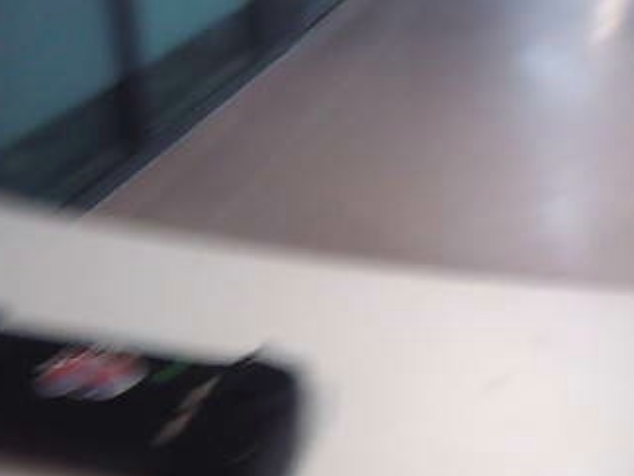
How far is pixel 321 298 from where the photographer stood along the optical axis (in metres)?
0.570

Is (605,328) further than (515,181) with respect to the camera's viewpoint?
No

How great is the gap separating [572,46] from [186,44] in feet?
5.512

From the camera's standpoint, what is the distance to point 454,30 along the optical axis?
3927 millimetres

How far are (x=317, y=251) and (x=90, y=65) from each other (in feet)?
2.556

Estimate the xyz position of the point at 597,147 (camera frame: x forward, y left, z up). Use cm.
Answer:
(273.5, -87.1, 28.1)

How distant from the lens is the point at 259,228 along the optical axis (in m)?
2.284

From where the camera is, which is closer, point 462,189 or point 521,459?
point 521,459

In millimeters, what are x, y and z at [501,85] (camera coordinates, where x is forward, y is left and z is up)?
(3283, -681, 561)

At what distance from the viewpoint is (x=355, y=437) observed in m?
0.450

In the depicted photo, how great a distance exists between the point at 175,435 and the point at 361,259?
1.729 meters

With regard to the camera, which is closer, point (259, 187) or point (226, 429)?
point (226, 429)

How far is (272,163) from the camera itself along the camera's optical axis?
2.670m

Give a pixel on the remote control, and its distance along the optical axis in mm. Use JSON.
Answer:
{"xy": [67, 418], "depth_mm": 423}

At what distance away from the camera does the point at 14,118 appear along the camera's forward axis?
2.111 m

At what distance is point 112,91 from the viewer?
2.509m

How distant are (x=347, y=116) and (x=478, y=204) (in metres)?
0.763

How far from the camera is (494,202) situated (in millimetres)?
2395
